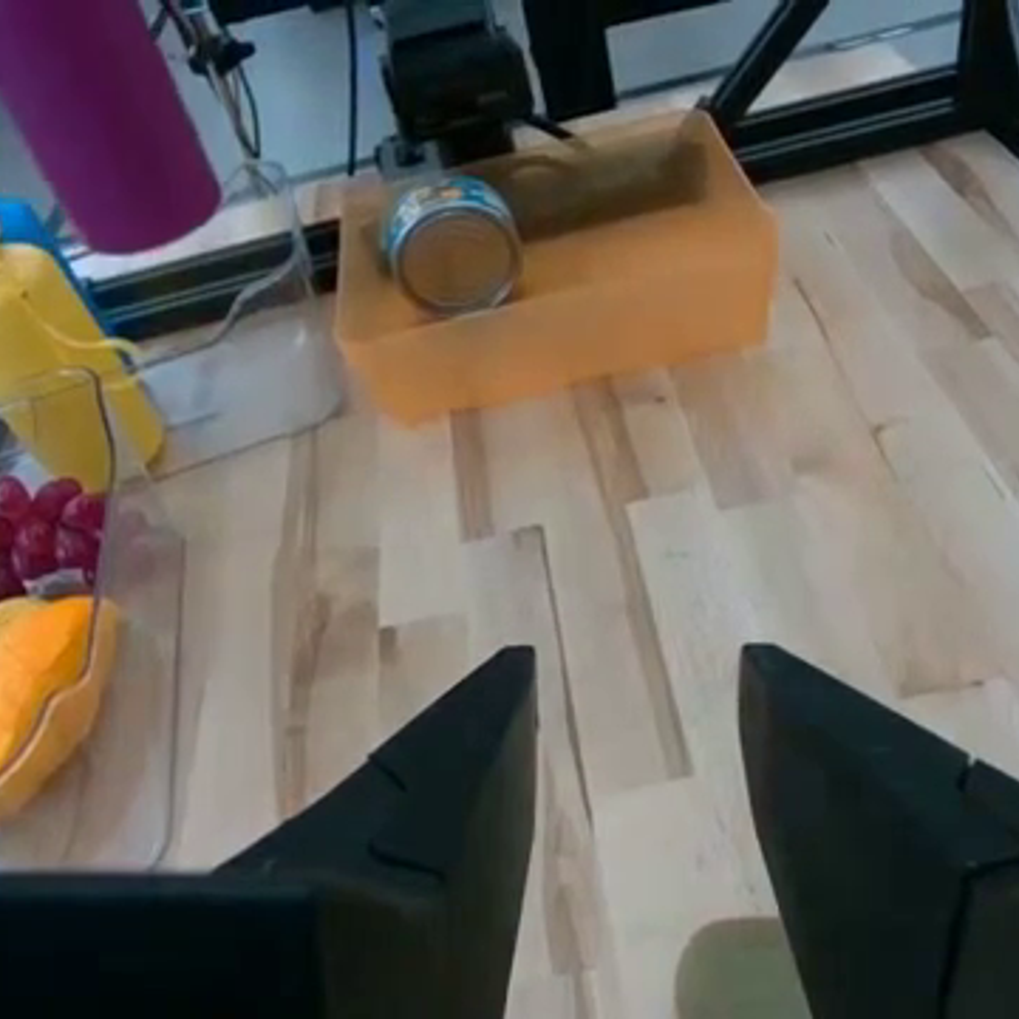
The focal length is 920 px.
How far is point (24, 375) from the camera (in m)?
0.484
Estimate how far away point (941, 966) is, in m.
0.063
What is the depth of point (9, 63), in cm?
35.9
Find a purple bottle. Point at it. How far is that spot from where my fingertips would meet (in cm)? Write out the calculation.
Where the fingertips would meet: pixel (645, 678), depth ≈ 11.0 cm
Purple bottle: pixel (63, 52), depth ≈ 35.9 cm
Ahead = object depth − fingertip depth = 35.9 − 11.0 = 24.9 cm
Right of the fingertips ≈ -20.6 cm
Down from the fingertips ≈ -20.3 cm
Distance = √(ahead² + right² + down²) = √(24.9² + (-20.6)² + (-20.3)²) = 38.2 cm
